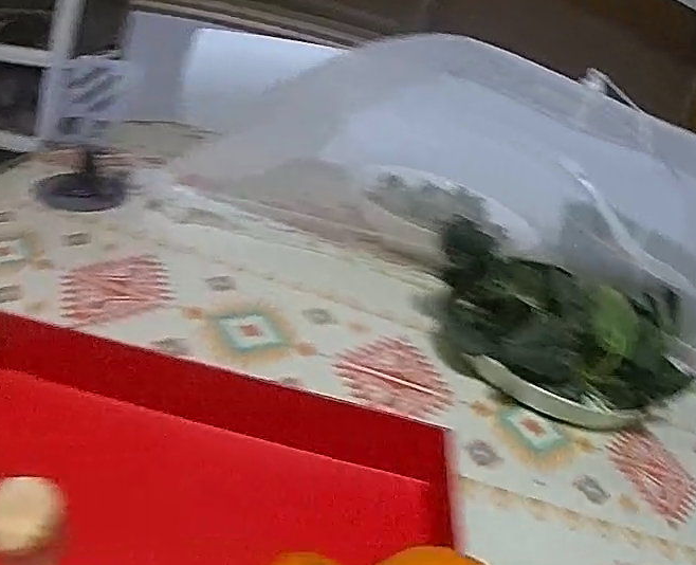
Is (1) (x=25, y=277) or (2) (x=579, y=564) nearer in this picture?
(2) (x=579, y=564)

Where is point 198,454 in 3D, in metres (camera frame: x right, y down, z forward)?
(-0.069, 0.076, 0.284)

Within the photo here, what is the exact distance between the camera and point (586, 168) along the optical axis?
620mm

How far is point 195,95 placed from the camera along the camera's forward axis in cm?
97.1

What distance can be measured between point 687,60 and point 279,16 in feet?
3.290

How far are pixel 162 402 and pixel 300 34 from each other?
135.9 cm

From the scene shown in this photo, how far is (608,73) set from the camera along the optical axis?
1.473 meters

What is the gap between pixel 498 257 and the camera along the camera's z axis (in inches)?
17.66

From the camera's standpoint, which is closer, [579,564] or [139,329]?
[579,564]

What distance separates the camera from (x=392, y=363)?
40.6 cm

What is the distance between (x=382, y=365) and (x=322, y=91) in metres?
0.269

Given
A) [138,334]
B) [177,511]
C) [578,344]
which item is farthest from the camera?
[578,344]

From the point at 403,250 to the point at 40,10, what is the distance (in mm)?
1172

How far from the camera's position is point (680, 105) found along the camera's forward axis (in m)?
1.473

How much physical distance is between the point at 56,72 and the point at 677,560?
1415 mm

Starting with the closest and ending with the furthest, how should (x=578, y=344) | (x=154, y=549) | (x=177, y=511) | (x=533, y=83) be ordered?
(x=154, y=549)
(x=177, y=511)
(x=578, y=344)
(x=533, y=83)

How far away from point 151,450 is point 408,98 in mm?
408

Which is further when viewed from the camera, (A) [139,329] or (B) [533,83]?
(B) [533,83]

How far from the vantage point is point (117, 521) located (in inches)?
9.35

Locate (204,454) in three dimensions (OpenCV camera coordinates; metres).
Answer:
(-0.067, 0.076, 0.285)

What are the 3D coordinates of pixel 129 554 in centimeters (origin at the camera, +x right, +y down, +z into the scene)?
(-8.7, 10.0, 22.5)

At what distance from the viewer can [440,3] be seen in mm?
1485

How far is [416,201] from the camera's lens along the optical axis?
1.887 ft
